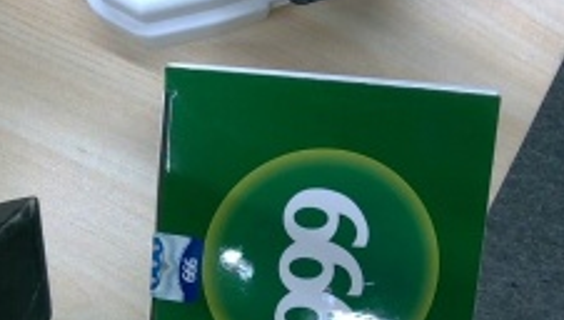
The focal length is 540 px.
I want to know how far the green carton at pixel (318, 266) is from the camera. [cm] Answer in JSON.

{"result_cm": 12.2}

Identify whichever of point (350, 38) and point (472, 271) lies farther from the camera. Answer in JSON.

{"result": "point (350, 38)"}

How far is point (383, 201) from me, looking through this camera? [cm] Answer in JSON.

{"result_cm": 12.2}

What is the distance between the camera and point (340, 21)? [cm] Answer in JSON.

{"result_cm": 19.5}

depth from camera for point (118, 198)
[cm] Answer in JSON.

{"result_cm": 19.4}

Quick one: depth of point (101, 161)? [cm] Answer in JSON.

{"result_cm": 19.2}

